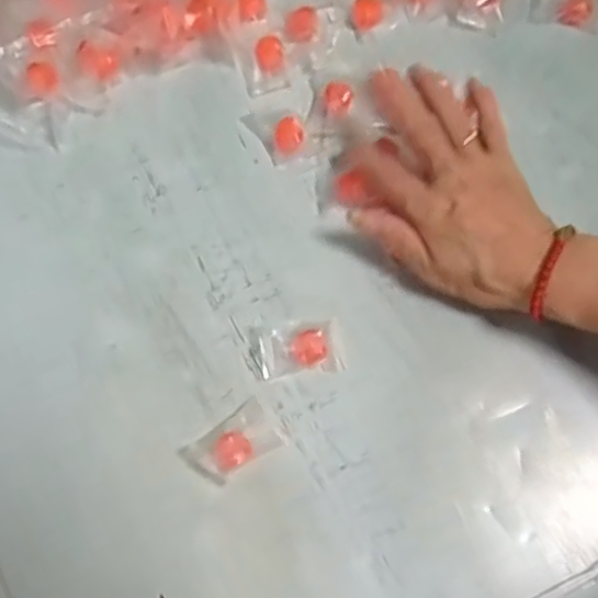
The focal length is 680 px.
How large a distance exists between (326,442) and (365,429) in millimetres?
25

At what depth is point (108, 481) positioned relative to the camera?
39.1 cm

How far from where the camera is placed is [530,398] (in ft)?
1.290

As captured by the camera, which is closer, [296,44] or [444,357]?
[444,357]

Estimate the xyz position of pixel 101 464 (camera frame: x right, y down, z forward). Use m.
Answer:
(-0.117, 0.099, 0.393)

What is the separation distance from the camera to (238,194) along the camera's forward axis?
44.8 cm

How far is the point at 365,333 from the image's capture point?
0.412 m

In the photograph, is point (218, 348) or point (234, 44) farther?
point (234, 44)

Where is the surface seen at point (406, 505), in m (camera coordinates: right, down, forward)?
(0.062, 0.119, 0.380)

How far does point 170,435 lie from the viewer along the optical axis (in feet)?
1.295

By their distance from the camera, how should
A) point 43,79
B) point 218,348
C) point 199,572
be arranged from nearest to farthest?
point 199,572 → point 218,348 → point 43,79

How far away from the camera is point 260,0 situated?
48.5 centimetres

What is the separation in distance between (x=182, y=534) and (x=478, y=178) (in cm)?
26.9

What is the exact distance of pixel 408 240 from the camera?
1.305 feet

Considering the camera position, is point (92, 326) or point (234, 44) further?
point (234, 44)

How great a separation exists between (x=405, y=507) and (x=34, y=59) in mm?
371

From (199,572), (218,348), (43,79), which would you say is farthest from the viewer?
(43,79)

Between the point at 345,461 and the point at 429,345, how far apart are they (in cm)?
8.7

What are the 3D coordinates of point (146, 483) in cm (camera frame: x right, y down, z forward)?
(-8.9, 10.8, 38.8)

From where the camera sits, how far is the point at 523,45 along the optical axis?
48.1 cm

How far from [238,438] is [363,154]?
0.191 meters

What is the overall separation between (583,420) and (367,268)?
15.8 centimetres

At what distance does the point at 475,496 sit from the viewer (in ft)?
1.251
